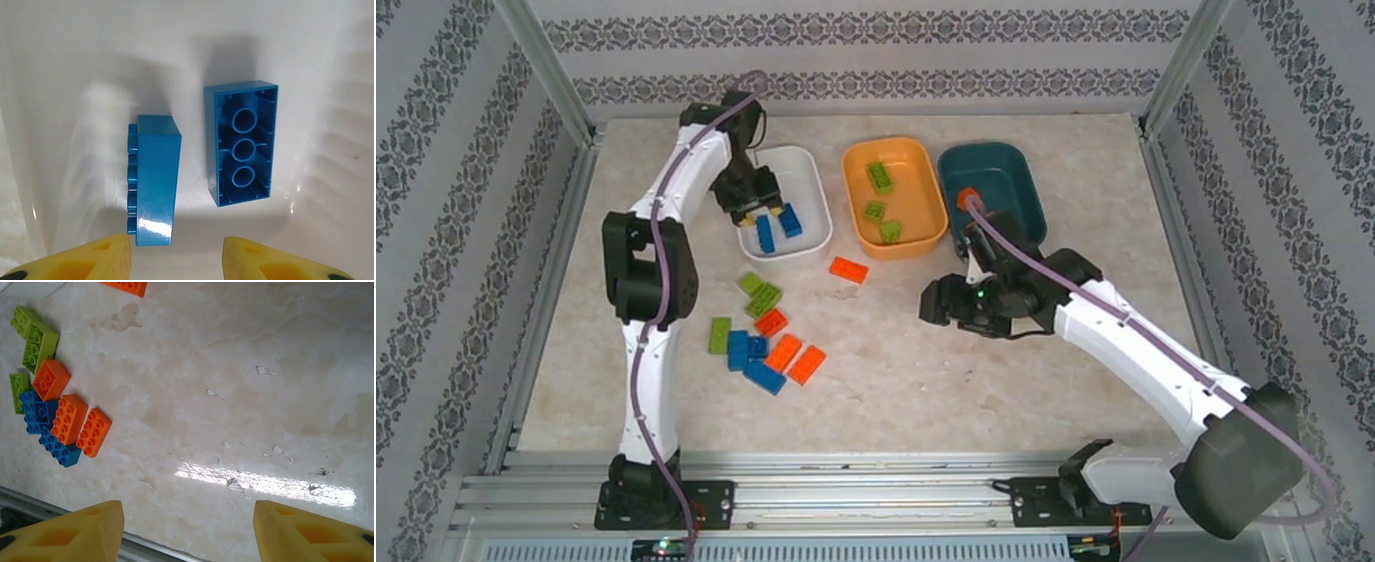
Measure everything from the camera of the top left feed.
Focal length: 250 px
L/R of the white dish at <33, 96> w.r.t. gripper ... left
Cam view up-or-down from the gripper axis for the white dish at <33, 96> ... up
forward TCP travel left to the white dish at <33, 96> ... 56 millimetres
